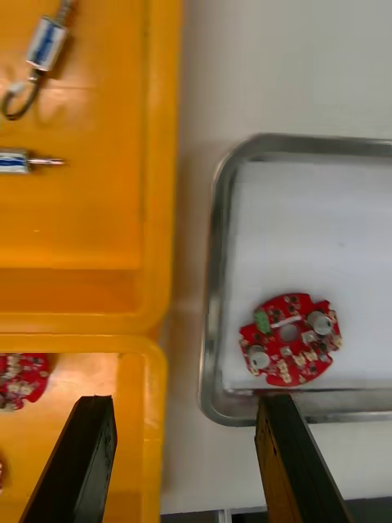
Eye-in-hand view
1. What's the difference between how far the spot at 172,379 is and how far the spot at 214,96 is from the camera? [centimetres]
7.5 centimetres.
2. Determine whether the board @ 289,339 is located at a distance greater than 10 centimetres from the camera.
yes
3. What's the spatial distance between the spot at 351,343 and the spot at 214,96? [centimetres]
It comes to 26.0 centimetres.
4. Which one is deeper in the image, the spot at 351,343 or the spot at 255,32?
That's the spot at 351,343.
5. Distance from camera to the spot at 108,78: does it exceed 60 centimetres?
no
